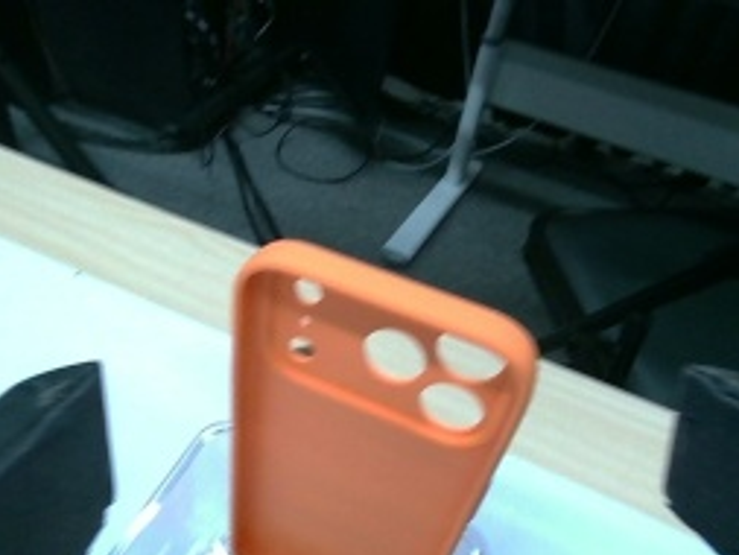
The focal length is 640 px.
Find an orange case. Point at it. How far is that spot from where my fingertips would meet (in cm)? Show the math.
Where the fingertips would meet: pixel (381, 386), depth ≈ 11.2 cm
Orange case: pixel (366, 460), depth ≈ 18.4 cm
Ahead = object depth − fingertip depth = 18.4 − 11.2 = 7.2 cm
Right of the fingertips ≈ 0.1 cm
Down from the fingertips ≈ 2.5 cm
Straight-line distance = √(ahead² + right² + down²) = √(7.2² + 0.1² + 2.5²) = 7.6 cm
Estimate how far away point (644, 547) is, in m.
0.282
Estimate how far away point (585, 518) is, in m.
0.289
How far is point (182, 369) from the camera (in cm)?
32.5
